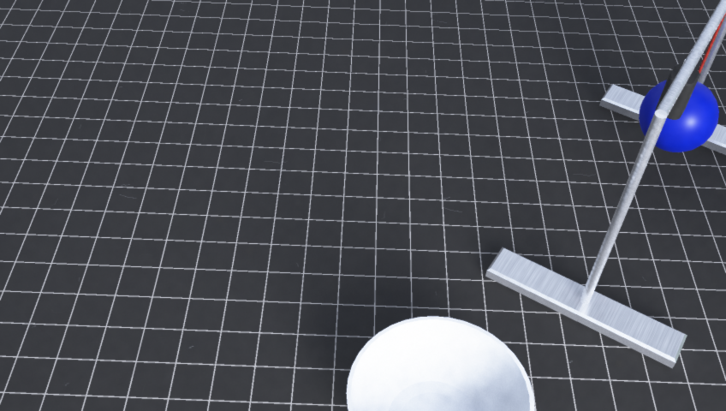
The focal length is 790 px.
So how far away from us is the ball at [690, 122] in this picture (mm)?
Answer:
681 millimetres.
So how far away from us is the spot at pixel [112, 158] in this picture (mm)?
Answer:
745 millimetres.
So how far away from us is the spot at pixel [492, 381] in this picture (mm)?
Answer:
576 millimetres.
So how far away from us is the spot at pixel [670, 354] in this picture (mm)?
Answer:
607 millimetres.
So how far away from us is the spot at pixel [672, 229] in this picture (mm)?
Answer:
709 millimetres.
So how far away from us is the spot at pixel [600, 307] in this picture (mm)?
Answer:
634 millimetres.
